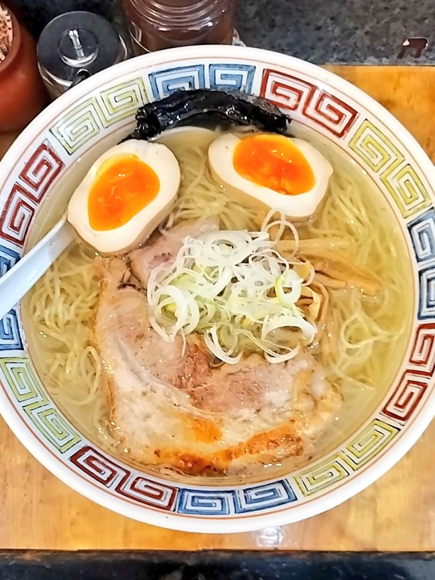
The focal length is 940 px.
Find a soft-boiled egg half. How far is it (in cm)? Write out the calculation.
Location: (272, 172)
Edge pixels: (208, 151), (327, 188)
Size in the image = √((327 − 208)² + (188 − 151)²) = 125 px
Real size ≈ 5.8 cm
Depth = focal length × real size ÷ size in the image = 940 × 5.8 ÷ 125 = 43.6 cm
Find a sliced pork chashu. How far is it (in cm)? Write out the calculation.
Location: (200, 393)
Edge pixels: (96, 342), (308, 443)
Size in the image = √((308 − 96)² + (443 − 342)²) = 235 px
Real size ≈ 10.7 cm
Depth = focal length × real size ÷ size in the image = 940 × 10.7 ÷ 235 = 42.8 cm
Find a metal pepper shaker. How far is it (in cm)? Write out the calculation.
Location: (77, 50)
Edge pixels: (40, 72), (113, 28)
Size in the image = √((113 − 40)² + (72 − 28)²) = 85 px
Real size ≈ 4.0 cm
Depth = focal length × real size ÷ size in the image = 940 × 4.0 ÷ 85 = 44.2 cm
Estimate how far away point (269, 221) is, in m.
0.445
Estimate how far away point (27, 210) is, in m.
0.433
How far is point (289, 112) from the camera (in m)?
0.443
